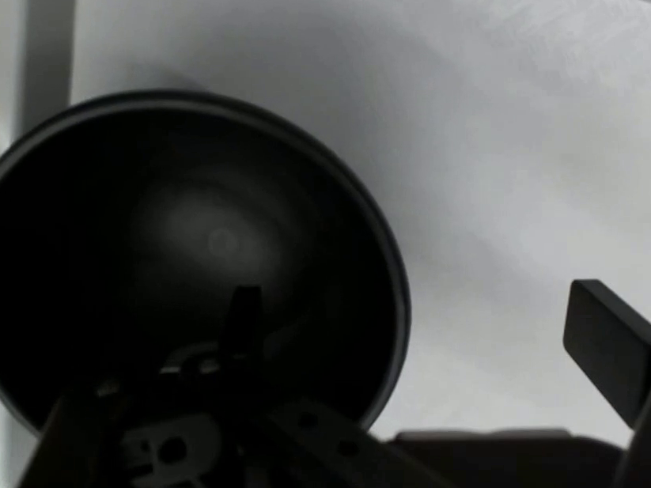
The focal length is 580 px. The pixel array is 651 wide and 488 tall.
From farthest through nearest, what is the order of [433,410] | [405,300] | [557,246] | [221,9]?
[433,410] → [557,246] → [221,9] → [405,300]

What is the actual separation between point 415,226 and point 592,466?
0.13 metres

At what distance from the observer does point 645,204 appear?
0.665ft

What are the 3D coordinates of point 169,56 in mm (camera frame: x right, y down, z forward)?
(-51, -62, 188)

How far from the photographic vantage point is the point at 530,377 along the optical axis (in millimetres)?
230

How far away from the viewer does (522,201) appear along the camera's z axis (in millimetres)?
203

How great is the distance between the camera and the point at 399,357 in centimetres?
15.5

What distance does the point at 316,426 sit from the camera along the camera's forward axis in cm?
8.9

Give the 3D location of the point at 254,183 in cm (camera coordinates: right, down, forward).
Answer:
(-2.4, -2.0, 18.9)

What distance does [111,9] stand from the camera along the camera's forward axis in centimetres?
18.3

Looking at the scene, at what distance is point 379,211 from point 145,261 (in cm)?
9.1

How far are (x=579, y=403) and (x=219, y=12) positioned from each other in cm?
19.9

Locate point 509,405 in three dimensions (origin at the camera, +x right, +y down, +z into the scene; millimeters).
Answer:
(74, 65, 235)

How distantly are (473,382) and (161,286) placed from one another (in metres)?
0.13

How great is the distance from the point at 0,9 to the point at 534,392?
0.23 metres

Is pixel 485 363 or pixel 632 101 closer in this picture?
pixel 632 101

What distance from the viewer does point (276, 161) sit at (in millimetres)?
180

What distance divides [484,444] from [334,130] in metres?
0.13

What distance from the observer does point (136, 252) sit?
19.3 cm

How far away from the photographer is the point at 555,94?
0.19 metres

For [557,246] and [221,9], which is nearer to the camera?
[221,9]

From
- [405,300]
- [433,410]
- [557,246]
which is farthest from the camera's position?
[433,410]
